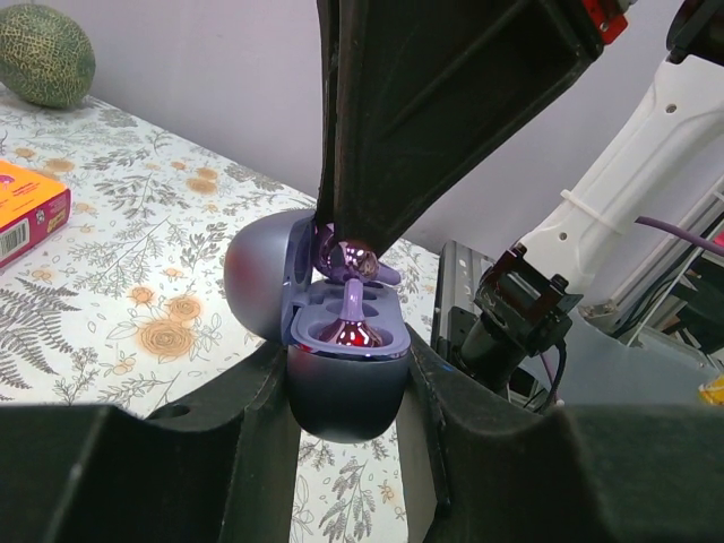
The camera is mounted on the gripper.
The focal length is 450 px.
The real-world distance between pixel column 415, row 267 and pixel column 675, row 192 is approximately 39 cm.
Depth comparison of pixel column 675, row 192 and pixel column 470, row 51: the farther is pixel column 675, row 192.
Looking through the camera, pixel column 551, row 111 is about 61 cm away.
The distance between the lens and pixel column 330, row 402 is 9 cm.
The vector from pixel column 600, row 515 to pixel column 518, row 146 has a length of 69 cm.
The depth of pixel column 600, row 515 is 3 cm.
The range from the camera to pixel column 415, row 267 is 64 cm.
